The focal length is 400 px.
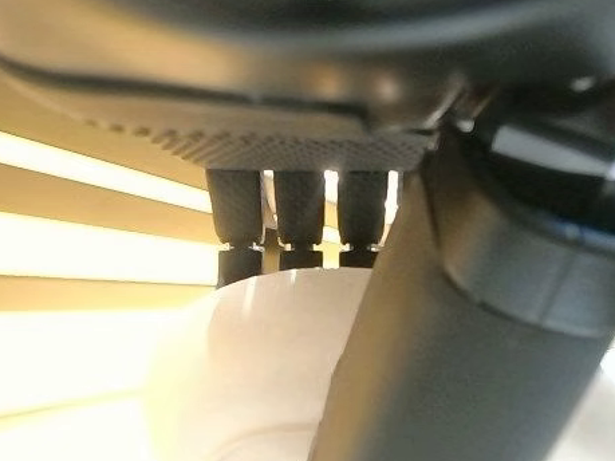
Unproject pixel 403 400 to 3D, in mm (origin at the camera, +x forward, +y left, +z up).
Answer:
(59, -15, -26)

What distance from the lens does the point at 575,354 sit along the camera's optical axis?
0.05 metres

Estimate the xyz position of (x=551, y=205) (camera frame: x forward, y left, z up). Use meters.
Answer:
(0.050, -0.031, 0.003)

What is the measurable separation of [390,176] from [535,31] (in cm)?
8.1

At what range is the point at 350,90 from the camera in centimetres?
5.5

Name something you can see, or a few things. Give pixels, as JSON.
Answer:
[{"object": "round cream-white ceramic plate", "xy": [249, 414]}]

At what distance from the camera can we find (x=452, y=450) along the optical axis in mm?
60

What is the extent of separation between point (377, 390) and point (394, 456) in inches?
0.49

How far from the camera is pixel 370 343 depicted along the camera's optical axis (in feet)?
0.21

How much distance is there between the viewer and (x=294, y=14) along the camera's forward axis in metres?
0.05

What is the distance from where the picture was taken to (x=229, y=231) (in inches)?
5.20

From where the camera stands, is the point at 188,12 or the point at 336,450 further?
the point at 336,450

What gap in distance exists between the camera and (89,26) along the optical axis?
52 mm

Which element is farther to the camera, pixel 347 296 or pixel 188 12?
pixel 347 296

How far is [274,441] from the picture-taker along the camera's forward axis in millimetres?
92

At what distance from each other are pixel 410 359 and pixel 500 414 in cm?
1.6

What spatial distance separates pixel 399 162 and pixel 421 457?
0.05 meters

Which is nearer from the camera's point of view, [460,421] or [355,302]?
[460,421]
